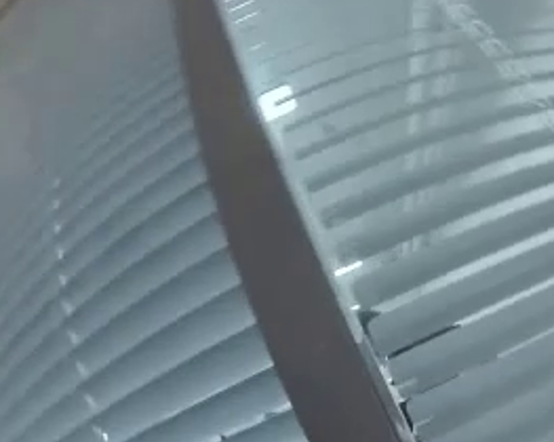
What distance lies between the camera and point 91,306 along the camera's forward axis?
6.80 inches

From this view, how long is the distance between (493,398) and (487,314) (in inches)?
1.40

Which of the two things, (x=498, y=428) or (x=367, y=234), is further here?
(x=367, y=234)

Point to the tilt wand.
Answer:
(279, 205)

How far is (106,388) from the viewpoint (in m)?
0.152

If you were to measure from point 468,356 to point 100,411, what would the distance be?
7.29 inches

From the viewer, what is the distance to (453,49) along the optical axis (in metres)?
0.171

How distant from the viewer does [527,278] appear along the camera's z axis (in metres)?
0.106

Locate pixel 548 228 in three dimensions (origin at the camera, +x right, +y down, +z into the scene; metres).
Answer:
(0.117, -0.006, 0.112)

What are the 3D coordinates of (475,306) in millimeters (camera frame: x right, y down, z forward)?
(78, 30, 108)

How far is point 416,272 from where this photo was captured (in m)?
0.122

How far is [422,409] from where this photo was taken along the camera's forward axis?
98 mm

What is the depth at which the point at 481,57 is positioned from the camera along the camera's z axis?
16.4cm

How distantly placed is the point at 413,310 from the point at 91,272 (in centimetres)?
17.2

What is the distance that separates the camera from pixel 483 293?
109 millimetres

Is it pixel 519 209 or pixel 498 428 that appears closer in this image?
pixel 498 428

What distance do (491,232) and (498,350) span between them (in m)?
0.052
